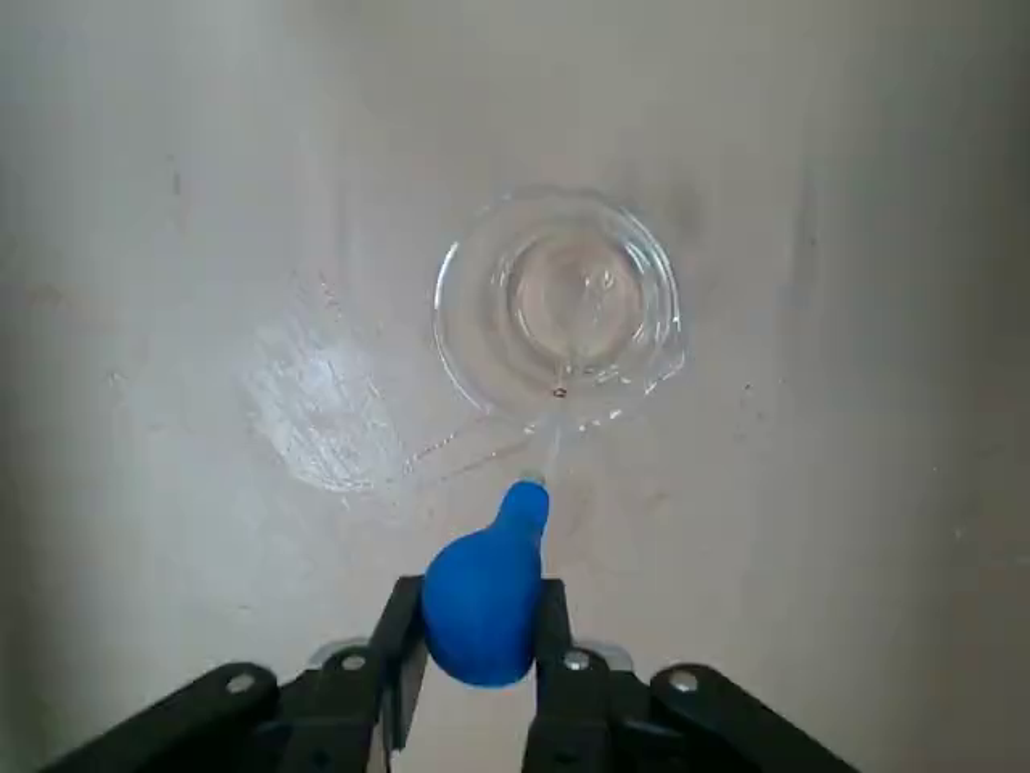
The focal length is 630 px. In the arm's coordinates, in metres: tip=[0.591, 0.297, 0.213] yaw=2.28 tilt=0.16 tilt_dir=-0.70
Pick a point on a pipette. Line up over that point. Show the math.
Pipette: pixel (485, 591)
Where the gripper would land: (483, 607)
Offset right in the picture ≈ 0.004 m
Offset up in the picture ≈ 0.014 m
Picture right, in the arm's axes = (cos(yaw), sin(yaw)) = (cos(2.28), sin(2.28)) = (-0.651, 0.759)
Picture up, in the arm's axes = (-sin(yaw), cos(yaw)) = (-0.759, -0.651)
Move = offset right × picture right + offset up × picture up = 0.004 × (-0.651, 0.759) + 0.014 × (-0.759, -0.651) = (-0.013, -0.006) m
Target = tip + move = (0.591, 0.297) + (-0.013, -0.006) = (0.578, 0.291) m
Distance to move = √((-0.013)² + (-0.006)²) = 0.014 m
Lined up to begin with (within 0.02 m)? 0.014 < 0.02, so yes
